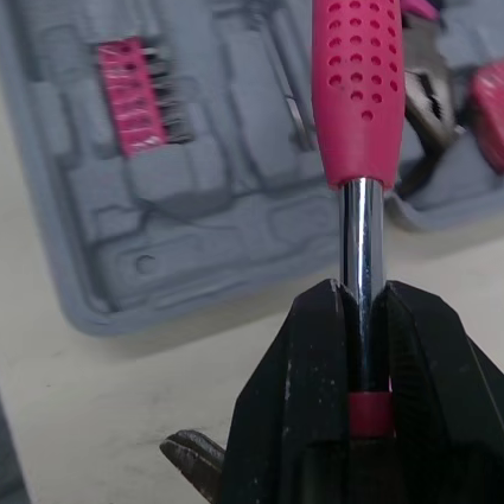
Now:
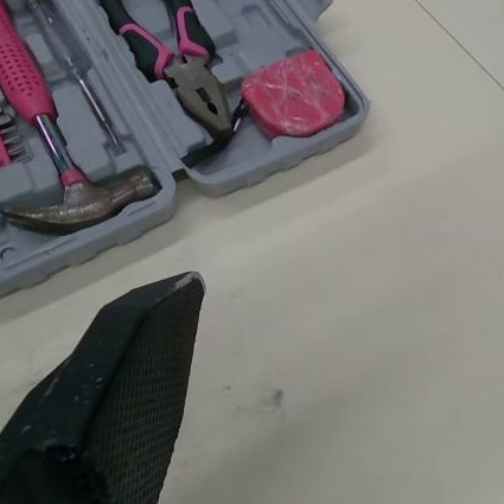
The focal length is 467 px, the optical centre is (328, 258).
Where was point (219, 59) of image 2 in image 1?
[444, 27]
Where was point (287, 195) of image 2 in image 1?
[503, 249]
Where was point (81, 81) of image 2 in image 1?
[264, 25]
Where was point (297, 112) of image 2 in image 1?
out of view
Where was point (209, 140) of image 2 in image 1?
[419, 151]
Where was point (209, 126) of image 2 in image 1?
[427, 135]
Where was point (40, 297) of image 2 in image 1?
[187, 338]
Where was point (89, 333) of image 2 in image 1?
on the gripper
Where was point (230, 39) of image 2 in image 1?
out of view
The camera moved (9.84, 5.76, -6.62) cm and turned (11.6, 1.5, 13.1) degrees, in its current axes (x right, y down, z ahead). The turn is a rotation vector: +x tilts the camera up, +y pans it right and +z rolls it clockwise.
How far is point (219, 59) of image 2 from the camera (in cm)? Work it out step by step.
In image 1: (444, 27)
Lens distortion: small
Corrected for the turn = (444, 27) rotated by (-11.6, -1.5, -13.1) degrees = (382, 119)
Disparity in x = 382 - 219 = 163 px
Pixels from centre = 382 - 328 = 54 px
Depth = (focal length * move right - pixels from centre * move ahead) / disparity = (467 * 9.84 - 54 * (-6.62)) / 163 = (4595.28 - (-357.48)) / 163 = 4952.76 / 163 = 30.4 cm
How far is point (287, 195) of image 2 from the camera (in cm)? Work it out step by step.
In image 1: (503, 249)
Lens distortion: small
Corrected for the turn = (503, 249) rotated by (-11.6, -1.5, -13.1) degrees = (495, 305)
Disparity in x = 495 - 287 = 208 px
Pixels from centre = 495 - 328 = 167 px
Depth = (focal length * move right - pixels from centre * move ahead) / disparity = (467 * 9.84 - 167 * (-6.62)) / 208 = (4595.28 - (-1105.54)) / 208 = 5700.82 / 208 = 27.4 cm
